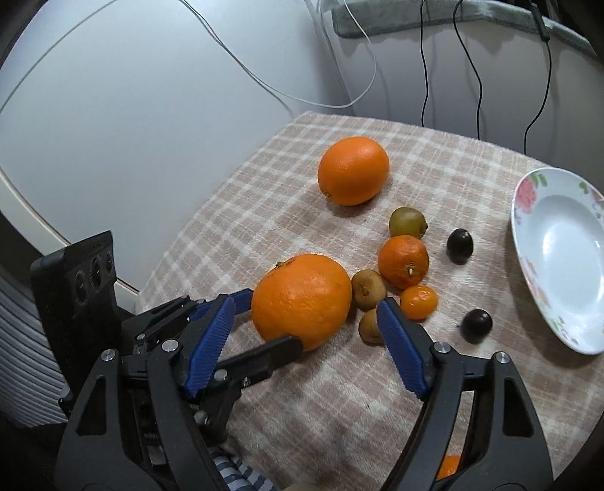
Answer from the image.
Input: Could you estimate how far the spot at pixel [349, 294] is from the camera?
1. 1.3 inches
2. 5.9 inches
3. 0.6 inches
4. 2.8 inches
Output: 2
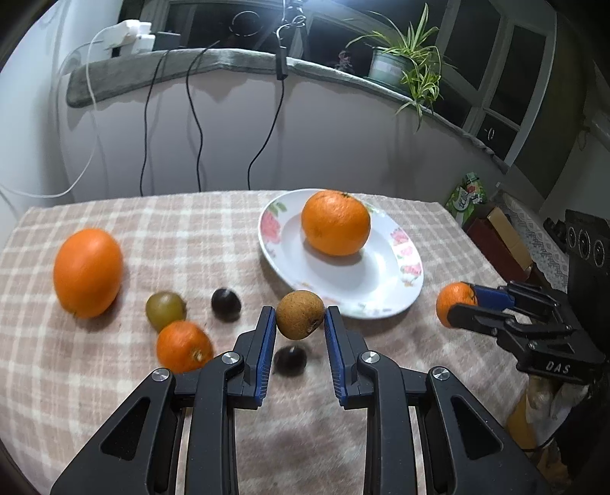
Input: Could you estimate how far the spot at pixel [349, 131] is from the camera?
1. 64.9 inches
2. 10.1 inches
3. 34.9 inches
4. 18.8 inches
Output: 4
